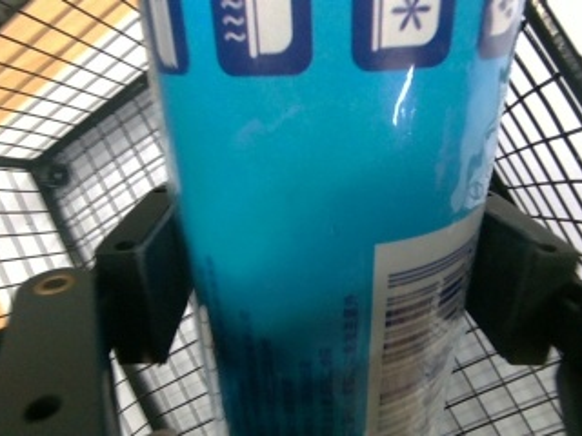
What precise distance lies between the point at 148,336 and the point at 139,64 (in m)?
0.172

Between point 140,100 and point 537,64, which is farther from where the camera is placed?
point 140,100

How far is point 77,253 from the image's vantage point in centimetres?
22.7

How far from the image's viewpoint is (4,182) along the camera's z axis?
23.1 cm

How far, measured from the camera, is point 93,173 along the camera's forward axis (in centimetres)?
22.1

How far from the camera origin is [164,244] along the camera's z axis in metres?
0.083

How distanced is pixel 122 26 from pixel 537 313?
0.721 feet

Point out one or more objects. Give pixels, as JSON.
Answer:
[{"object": "tall blue printed can", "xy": [317, 218]}]

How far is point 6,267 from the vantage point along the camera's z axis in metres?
0.236

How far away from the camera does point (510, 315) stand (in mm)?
79

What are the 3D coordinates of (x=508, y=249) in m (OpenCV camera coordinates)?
(0.044, 0.006, 0.080)

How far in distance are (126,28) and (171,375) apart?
0.185m

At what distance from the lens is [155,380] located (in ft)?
0.710

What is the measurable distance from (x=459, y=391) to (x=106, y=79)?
0.229m

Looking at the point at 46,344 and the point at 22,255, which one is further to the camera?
the point at 22,255

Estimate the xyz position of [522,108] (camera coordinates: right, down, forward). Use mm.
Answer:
(93, -44, 157)

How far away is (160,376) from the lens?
216mm

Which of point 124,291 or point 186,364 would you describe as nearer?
point 124,291
